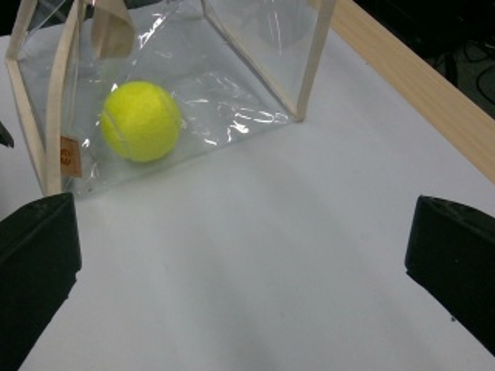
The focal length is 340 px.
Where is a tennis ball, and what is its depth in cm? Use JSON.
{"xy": [141, 116], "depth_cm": 25.4}
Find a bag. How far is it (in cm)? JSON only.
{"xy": [228, 51], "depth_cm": 39.3}
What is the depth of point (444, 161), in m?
0.32
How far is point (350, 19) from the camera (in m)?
0.47
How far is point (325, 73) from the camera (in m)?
0.38
